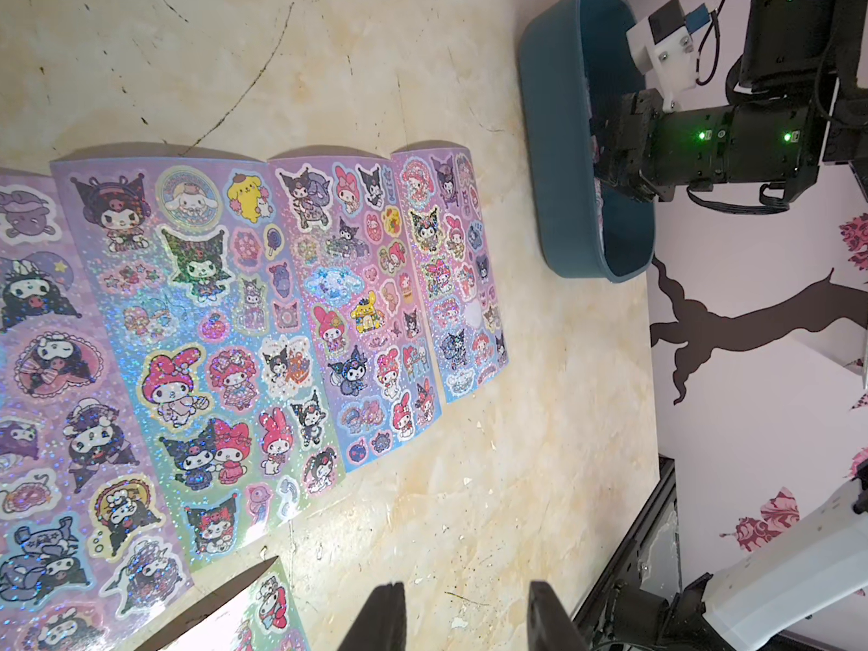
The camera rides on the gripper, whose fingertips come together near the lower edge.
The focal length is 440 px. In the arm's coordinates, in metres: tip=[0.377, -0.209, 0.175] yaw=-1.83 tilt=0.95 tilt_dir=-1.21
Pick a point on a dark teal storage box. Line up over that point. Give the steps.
Dark teal storage box: at (575, 64)
Spot straight below the gripper: (200, 490)
Offset right in the picture ~ 0.246 m
Offset up in the picture ~ 0.278 m
Picture right, in the arm's axes = (cos(yaw), sin(yaw)) = (cos(-1.83), sin(-1.83)) = (-0.256, -0.967)
Picture up, in the arm's axes = (-sin(yaw), cos(yaw)) = (0.967, -0.256)
Move = offset right * picture right + offset up * picture up = 0.246 * (-0.256, -0.967) + 0.278 * (0.967, -0.256) = (0.206, -0.309) m
Goal = tip + move = (0.377, -0.209) + (0.206, -0.309) = (0.583, -0.518) m
Length of the move = sqrt(0.206**2 + (-0.309)**2) = 0.371 m
Lined up before moving (within 0.02 m)? 0.371 >= 0.02, so no
